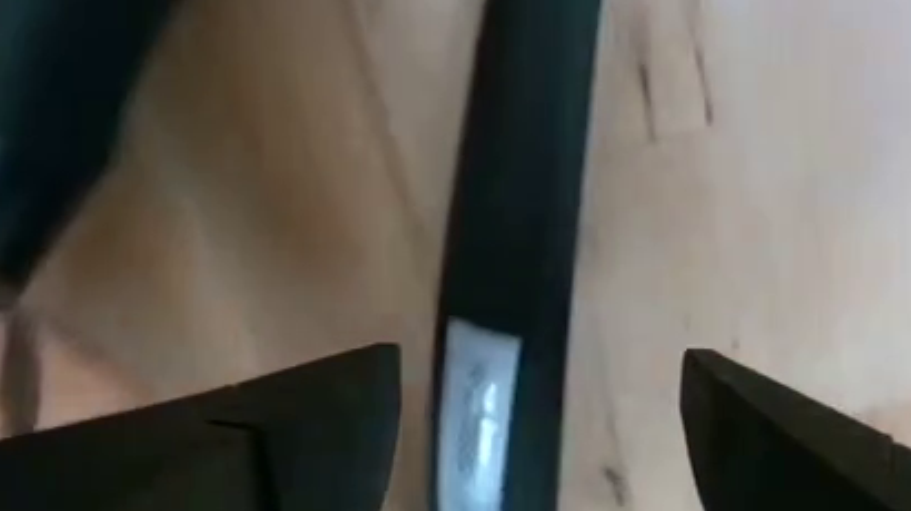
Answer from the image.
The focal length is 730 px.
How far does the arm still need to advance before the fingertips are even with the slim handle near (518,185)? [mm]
5 mm
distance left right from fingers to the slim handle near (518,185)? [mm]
left by 4 mm
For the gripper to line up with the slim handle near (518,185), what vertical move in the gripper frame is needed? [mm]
up by 28 mm
